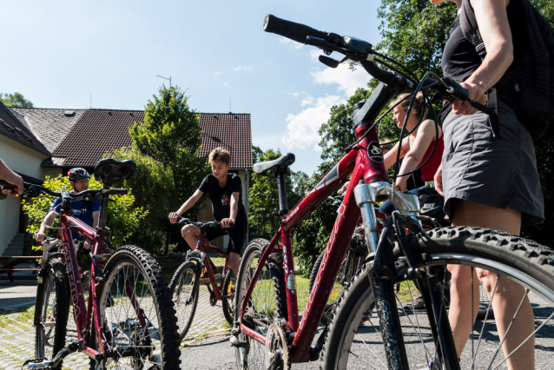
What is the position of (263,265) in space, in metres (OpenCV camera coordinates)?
(-0.09, 0.54, 2.68)

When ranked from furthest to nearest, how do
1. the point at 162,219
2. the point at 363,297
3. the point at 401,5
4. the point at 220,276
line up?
1. the point at 401,5
2. the point at 162,219
3. the point at 220,276
4. the point at 363,297

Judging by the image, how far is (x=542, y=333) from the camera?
1938 millimetres

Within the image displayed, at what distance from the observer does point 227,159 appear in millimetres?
5047

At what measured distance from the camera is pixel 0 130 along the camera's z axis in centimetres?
1766

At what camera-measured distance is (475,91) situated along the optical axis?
130 centimetres

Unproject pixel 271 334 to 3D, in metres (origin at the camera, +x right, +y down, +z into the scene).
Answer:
(-0.03, 0.85, 2.26)

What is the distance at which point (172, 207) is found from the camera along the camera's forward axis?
1688cm

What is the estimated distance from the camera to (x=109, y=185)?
2926 millimetres

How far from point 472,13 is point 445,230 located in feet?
3.33

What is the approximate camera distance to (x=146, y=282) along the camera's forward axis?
85.4 inches

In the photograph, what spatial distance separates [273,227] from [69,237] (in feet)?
146

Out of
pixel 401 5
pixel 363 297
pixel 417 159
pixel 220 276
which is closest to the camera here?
pixel 363 297

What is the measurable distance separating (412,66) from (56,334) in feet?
54.9

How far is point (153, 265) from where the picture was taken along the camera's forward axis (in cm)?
215

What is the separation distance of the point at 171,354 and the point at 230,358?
1.67 metres

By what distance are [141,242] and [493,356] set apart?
14.6m

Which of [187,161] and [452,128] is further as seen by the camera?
[187,161]

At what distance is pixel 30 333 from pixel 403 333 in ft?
18.6

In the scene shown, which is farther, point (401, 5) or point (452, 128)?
point (401, 5)

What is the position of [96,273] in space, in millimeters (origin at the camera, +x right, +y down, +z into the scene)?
(-1187, 581, 2635)

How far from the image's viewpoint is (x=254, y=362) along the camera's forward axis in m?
2.62

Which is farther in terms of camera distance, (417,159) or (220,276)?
(220,276)
